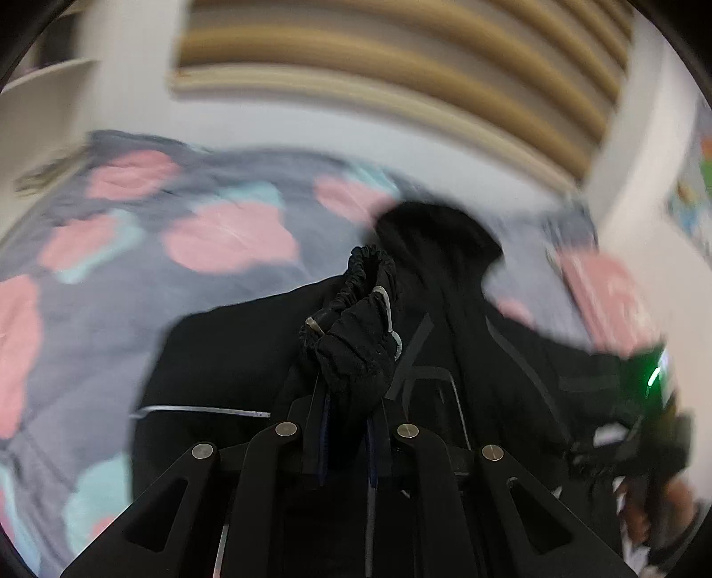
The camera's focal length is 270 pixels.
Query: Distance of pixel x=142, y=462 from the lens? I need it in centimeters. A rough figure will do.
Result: 16 cm
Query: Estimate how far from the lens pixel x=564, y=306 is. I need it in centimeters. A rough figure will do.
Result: 55 cm
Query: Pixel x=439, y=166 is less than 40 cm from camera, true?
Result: no
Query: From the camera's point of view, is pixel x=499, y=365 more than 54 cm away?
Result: no
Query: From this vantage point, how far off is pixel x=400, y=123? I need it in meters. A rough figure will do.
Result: 0.60 m
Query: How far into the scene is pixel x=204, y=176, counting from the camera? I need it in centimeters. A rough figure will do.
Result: 54 cm
